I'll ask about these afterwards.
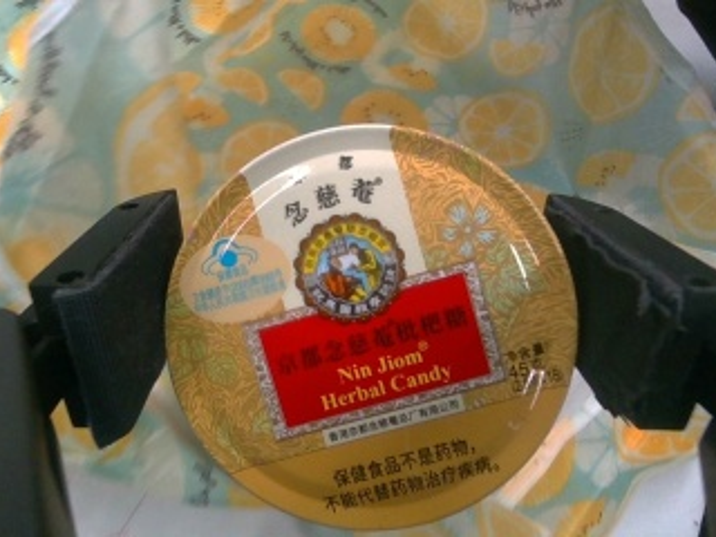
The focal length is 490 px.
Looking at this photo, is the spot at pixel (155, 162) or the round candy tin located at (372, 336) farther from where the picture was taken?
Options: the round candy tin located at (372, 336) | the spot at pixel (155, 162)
the spot at pixel (155, 162)
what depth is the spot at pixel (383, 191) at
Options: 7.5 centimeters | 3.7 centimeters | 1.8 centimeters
7.5 centimeters
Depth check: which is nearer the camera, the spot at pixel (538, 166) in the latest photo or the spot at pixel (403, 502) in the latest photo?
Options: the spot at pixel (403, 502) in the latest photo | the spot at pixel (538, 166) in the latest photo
the spot at pixel (403, 502) in the latest photo
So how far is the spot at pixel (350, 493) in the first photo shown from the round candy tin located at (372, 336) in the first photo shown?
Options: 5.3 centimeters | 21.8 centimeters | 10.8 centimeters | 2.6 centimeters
2.6 centimeters
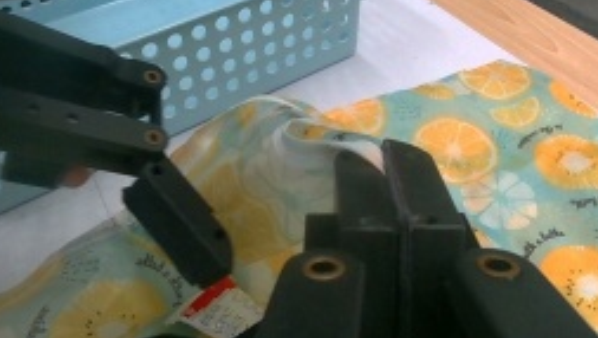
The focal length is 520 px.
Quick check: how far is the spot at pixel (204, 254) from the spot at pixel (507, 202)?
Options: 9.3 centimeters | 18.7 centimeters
18.7 centimeters
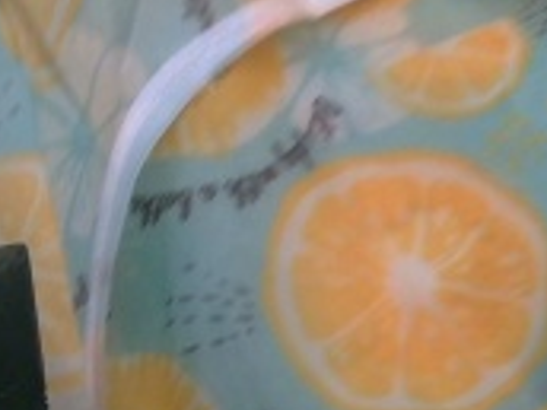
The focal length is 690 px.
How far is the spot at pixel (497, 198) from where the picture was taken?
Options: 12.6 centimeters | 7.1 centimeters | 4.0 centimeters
12.6 centimeters
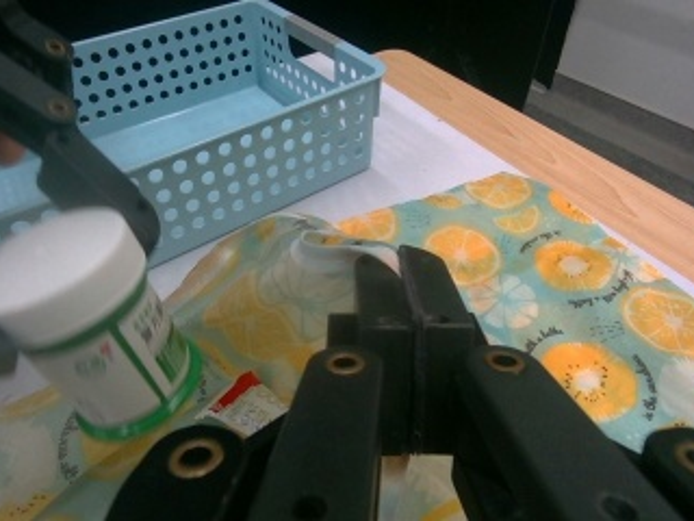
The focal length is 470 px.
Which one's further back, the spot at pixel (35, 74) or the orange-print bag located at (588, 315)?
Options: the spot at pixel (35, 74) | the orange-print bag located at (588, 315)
the orange-print bag located at (588, 315)
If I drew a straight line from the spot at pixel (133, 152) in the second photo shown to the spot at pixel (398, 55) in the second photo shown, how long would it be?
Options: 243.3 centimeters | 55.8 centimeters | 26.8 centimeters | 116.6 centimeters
26.8 centimeters
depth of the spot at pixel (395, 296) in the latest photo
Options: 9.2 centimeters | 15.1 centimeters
9.2 centimeters
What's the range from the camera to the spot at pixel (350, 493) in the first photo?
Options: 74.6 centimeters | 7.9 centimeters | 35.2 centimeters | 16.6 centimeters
7.9 centimeters
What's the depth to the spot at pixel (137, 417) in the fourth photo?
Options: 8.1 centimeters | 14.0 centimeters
14.0 centimeters
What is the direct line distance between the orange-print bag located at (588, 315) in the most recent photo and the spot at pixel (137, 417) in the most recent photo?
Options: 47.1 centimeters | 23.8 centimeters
23.8 centimeters
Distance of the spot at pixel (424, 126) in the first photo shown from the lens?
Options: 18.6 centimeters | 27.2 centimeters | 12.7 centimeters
27.2 centimeters
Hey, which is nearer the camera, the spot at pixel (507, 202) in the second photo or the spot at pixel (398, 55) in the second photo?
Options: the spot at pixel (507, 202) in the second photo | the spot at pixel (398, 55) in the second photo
the spot at pixel (507, 202) in the second photo
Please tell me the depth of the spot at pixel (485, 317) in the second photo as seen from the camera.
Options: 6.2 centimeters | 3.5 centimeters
6.2 centimeters
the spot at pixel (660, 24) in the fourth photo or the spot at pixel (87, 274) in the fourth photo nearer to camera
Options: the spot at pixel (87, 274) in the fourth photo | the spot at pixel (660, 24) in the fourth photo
the spot at pixel (87, 274) in the fourth photo
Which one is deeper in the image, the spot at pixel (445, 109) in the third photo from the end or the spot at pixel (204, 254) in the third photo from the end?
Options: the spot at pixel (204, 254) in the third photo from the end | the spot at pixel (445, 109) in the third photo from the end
the spot at pixel (445, 109) in the third photo from the end
